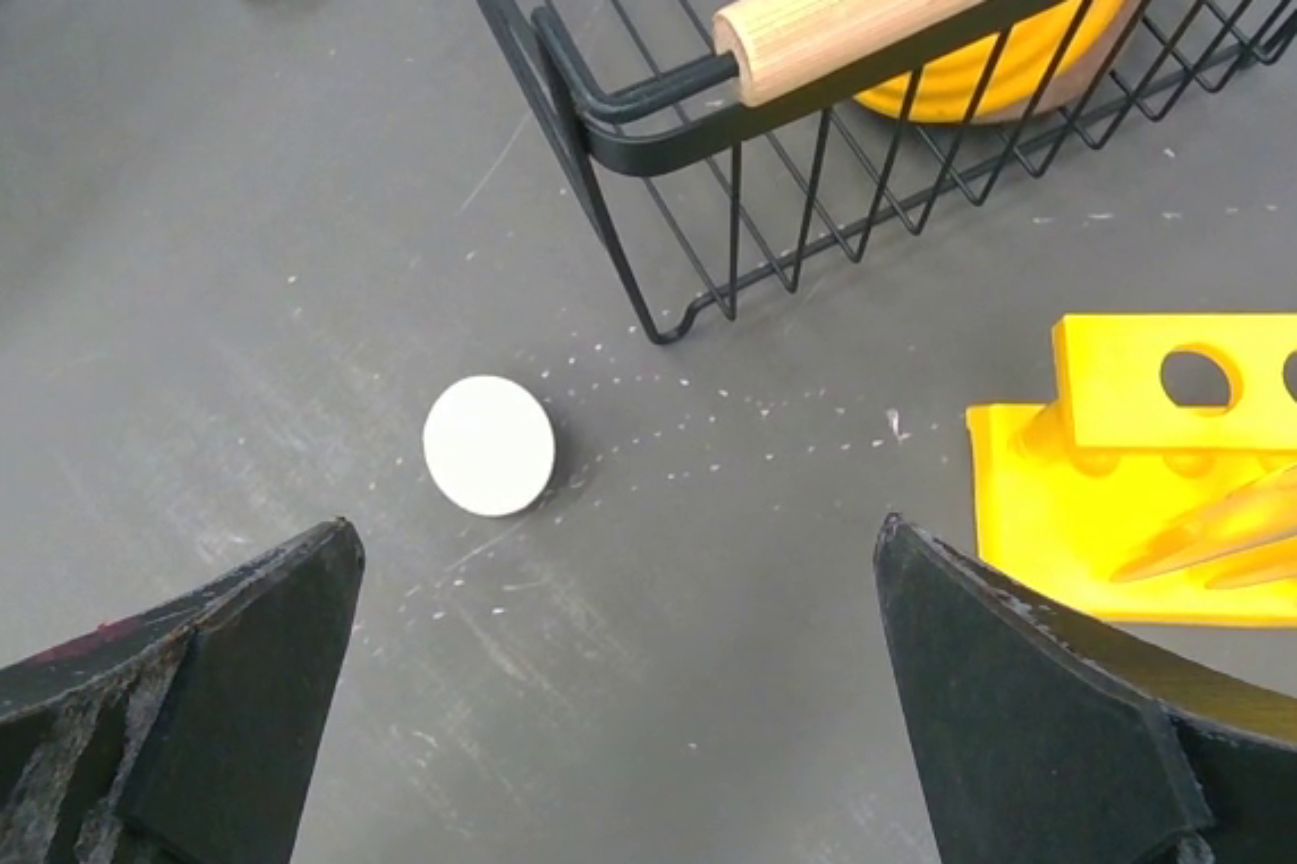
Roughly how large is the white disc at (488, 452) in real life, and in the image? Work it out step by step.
Physical size ~ 5.2 cm
Edges: (488, 377), (488, 515)
Size in pixels = 515 - 377 = 138 px
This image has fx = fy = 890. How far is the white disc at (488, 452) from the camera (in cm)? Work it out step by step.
Distance = focal length * physical size / size in pixels = 890 * 5.2 / 138 = 33.5 cm
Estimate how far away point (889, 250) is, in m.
0.358
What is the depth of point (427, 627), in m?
0.330
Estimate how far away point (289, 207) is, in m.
0.391
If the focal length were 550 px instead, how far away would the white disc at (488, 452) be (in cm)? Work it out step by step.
Distance = focal length * physical size / size in pixels = 550 * 5.2 / 138 = 20.7 cm
